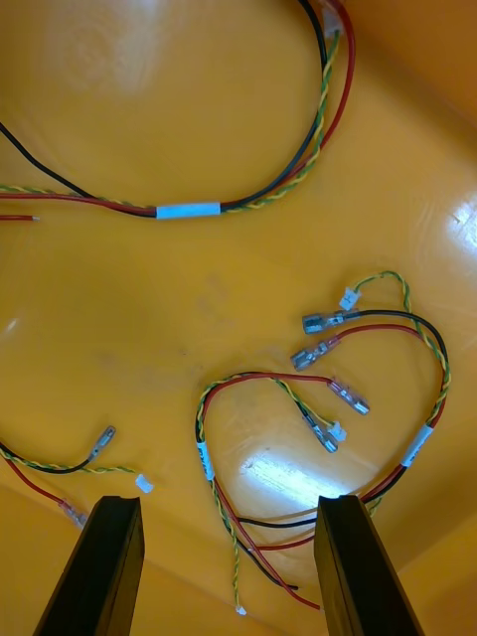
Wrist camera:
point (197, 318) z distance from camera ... 6.5 inches
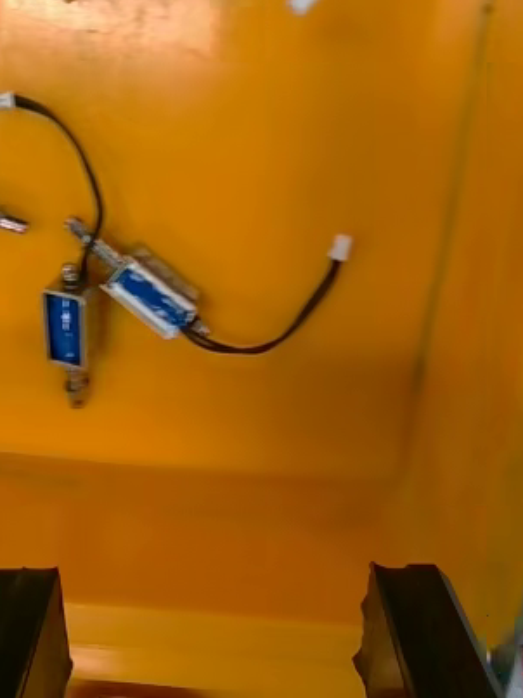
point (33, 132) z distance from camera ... 8.3 inches
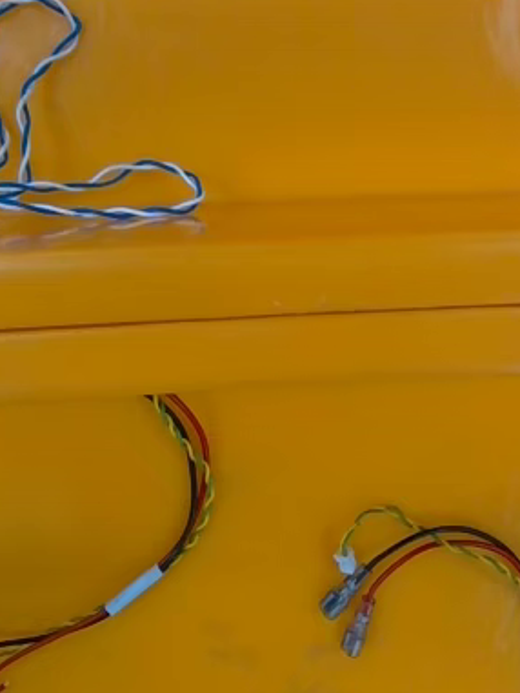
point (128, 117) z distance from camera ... 8.0 inches
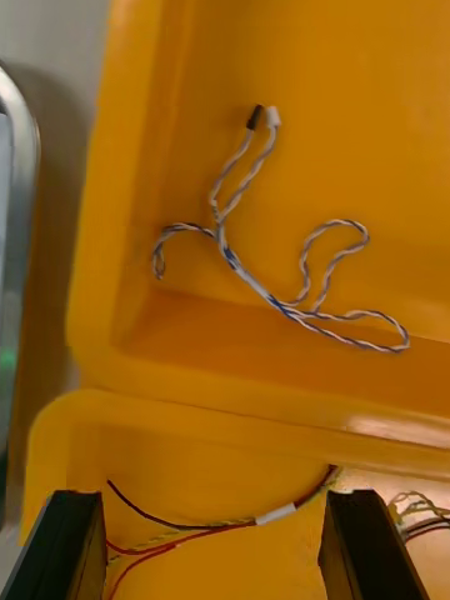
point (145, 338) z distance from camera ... 7.9 inches
